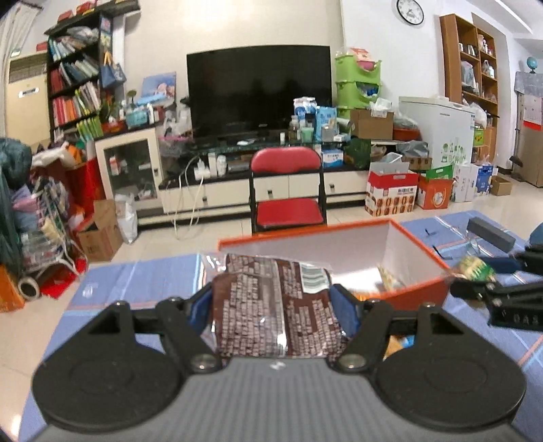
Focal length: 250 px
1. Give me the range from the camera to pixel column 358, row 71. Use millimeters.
1613 millimeters
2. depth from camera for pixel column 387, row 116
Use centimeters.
159.5 centimeters
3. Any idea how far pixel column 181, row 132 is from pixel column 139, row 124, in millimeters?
293 millimeters
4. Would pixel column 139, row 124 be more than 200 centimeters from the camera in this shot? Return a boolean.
false
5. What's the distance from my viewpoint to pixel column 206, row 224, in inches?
62.3 inches
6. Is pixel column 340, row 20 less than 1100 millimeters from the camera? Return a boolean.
false
